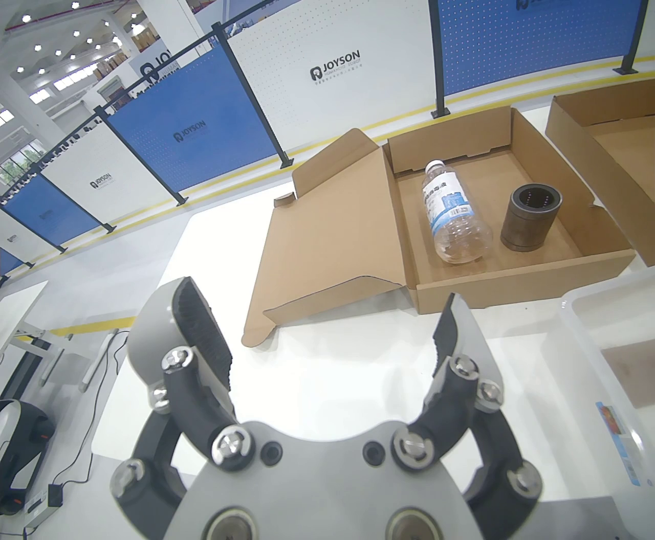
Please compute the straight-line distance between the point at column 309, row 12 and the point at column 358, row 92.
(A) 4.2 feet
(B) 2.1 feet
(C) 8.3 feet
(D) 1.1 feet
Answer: B
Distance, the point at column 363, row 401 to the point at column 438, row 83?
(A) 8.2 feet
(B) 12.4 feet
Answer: A
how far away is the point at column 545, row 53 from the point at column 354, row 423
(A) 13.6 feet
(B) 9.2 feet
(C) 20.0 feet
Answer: B
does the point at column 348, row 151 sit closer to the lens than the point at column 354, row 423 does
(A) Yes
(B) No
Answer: B
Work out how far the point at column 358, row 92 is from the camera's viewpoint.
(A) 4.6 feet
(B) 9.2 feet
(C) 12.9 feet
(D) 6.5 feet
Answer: D
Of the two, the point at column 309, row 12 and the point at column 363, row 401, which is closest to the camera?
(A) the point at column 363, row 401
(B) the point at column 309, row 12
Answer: A
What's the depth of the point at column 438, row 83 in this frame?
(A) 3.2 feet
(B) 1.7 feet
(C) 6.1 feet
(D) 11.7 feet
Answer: C
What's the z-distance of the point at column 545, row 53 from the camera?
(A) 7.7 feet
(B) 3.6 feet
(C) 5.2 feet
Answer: C
